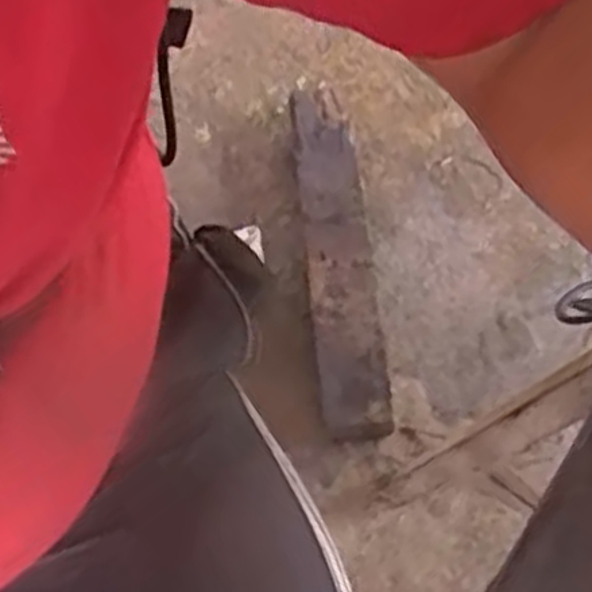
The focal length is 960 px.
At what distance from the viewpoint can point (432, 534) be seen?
877 mm

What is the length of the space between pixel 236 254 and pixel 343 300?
0.356m

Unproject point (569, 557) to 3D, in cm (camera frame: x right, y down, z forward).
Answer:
(10.2, 9.7, 34.9)

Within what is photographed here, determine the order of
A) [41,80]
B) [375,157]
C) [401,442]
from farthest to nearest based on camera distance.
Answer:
[375,157] → [401,442] → [41,80]

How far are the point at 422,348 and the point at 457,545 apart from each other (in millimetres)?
194

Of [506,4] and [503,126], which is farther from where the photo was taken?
[503,126]

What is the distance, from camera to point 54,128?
281mm

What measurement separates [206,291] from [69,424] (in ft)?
0.557

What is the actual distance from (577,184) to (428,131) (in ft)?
2.409

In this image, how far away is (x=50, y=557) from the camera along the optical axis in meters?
0.499

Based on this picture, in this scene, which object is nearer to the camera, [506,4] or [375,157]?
[506,4]

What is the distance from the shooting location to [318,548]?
553 mm

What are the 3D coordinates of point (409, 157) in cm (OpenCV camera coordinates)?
(12.3, -15.1, 104.5)

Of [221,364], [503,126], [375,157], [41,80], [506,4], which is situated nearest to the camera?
[41,80]

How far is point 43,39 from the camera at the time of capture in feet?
0.842

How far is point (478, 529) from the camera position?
2.825ft

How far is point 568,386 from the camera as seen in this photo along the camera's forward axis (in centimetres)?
52.8

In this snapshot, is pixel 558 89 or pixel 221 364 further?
pixel 221 364

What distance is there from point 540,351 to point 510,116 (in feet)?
1.928

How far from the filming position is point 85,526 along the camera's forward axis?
1.650 ft

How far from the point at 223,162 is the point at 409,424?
0.369 m

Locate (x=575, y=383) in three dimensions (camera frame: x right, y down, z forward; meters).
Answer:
(0.154, 0.048, 0.522)

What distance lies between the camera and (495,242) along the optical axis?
3.193 ft
